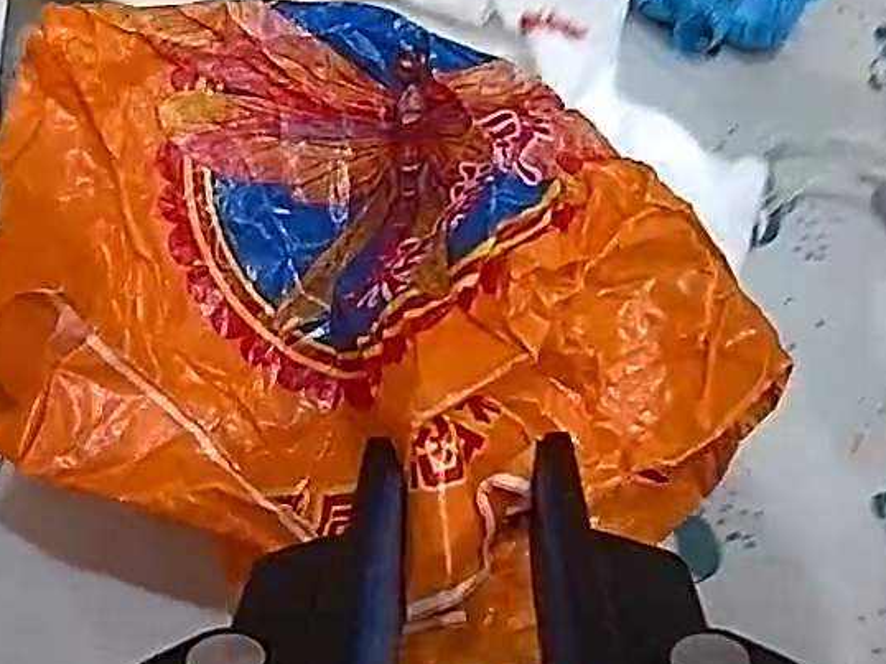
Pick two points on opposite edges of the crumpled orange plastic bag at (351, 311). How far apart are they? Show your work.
Physical size: about 7.9 cm
Endpoints: (219, 552), (490, 58)
Apparent size = sqrt((490 - 219)^2 + (552 - 58)^2) = 563 px
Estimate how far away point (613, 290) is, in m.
0.132
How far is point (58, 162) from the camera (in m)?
0.134
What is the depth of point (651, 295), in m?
0.134
